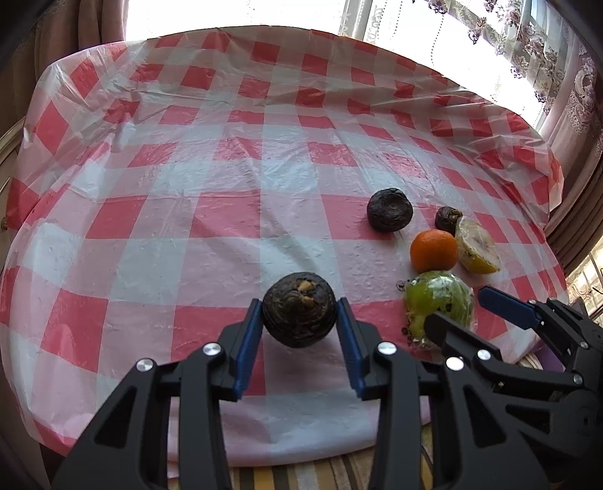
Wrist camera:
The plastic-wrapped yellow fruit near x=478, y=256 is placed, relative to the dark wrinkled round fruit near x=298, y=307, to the right in this shot.
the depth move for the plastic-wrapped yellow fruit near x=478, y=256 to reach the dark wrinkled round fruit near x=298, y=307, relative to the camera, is closer
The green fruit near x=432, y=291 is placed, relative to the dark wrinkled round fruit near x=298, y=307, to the right in this shot.
